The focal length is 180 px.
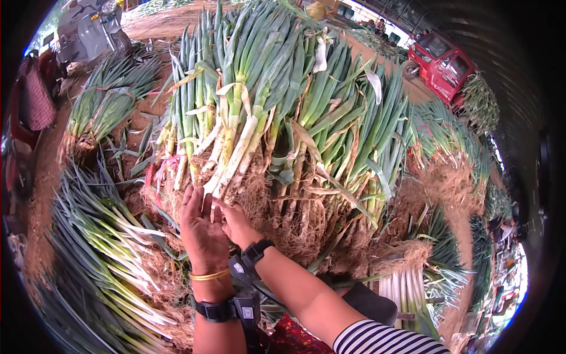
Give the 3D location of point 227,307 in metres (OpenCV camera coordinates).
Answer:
(-0.068, 0.193, 0.199)

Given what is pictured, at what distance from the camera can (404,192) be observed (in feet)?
3.67

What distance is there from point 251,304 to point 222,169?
0.33 meters

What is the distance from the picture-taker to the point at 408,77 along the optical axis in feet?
8.42

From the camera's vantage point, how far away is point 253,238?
35.1 centimetres

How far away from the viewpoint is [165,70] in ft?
3.51

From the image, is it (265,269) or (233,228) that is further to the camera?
(233,228)

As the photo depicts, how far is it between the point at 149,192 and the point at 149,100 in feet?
2.43

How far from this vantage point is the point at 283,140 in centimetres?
59.1

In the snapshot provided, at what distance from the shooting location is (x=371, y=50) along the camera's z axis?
2.87 m

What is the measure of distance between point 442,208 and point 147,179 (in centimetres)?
216.2

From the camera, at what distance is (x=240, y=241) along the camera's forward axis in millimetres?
361

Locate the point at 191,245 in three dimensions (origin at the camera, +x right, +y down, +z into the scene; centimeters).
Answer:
(-11.3, 9.8, 21.0)

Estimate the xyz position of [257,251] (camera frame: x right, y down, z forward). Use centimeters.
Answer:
(-3.5, 15.4, 33.0)

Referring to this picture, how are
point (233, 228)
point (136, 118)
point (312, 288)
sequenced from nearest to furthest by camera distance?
point (312, 288)
point (233, 228)
point (136, 118)

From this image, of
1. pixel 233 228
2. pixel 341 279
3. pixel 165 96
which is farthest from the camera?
pixel 165 96

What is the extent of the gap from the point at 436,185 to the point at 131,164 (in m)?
2.32

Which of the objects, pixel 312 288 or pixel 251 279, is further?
pixel 251 279

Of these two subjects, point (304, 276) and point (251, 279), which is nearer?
point (304, 276)

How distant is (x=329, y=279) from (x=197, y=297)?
75.5cm

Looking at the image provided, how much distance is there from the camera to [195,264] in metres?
0.21

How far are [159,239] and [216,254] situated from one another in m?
0.55

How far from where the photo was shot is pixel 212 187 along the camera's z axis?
1.472 ft
